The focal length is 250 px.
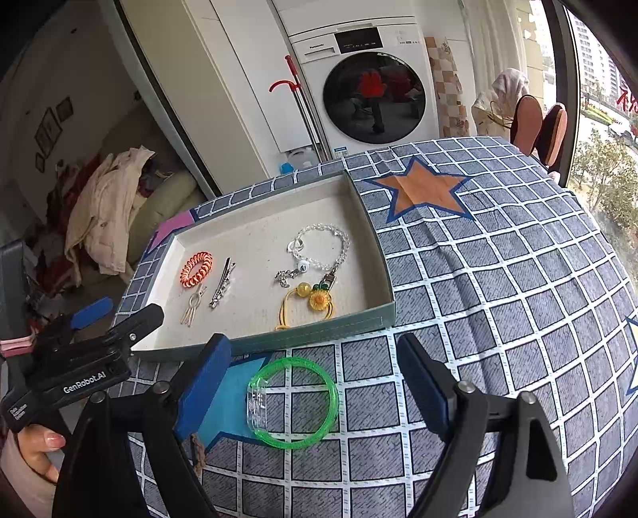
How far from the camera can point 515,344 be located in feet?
0.452

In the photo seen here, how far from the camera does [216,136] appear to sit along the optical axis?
861mm

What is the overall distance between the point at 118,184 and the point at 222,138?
1.756 ft

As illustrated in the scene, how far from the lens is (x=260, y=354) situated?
211mm

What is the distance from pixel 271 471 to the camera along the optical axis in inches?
5.49

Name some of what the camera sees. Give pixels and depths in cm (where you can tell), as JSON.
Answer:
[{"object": "clear bead bracelet", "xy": [319, 249]}, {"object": "orange coil hair tie", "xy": [195, 269]}, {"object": "beige hair clip", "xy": [191, 305], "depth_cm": 27.6}, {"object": "silver star clip", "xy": [222, 288], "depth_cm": 27.1}, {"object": "green bangle", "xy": [293, 403]}, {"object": "table", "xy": [499, 279], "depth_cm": 17.7}]

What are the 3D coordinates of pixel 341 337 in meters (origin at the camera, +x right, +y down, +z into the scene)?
(0.024, 0.054, 0.195)

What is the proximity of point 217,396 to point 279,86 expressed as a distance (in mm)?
1253

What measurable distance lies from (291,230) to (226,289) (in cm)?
10.8

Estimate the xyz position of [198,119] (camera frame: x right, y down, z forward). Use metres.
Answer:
(-0.471, -0.632, 0.790)

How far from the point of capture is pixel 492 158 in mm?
284

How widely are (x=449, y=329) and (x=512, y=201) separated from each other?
20.2 centimetres

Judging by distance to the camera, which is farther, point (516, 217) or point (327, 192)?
point (327, 192)

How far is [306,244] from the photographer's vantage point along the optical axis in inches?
10.97

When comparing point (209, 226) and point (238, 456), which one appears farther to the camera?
point (209, 226)

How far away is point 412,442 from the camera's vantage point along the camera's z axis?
0.127 m

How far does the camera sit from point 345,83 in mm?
869

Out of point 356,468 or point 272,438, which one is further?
point 272,438
